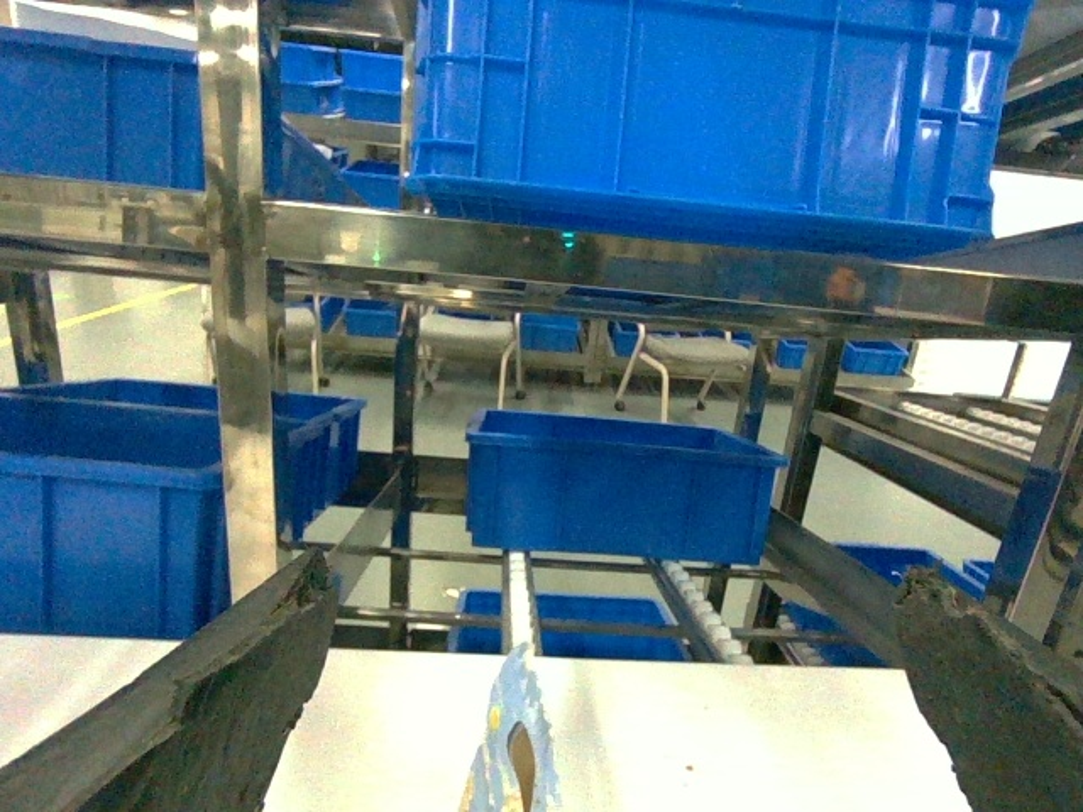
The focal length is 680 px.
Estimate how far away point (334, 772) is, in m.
0.45
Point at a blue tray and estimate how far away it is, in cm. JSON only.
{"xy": [833, 126], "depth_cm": 45.2}
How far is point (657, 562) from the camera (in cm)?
104.1
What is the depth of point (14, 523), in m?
0.59
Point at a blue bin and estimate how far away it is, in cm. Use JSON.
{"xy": [566, 482], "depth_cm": 99.1}
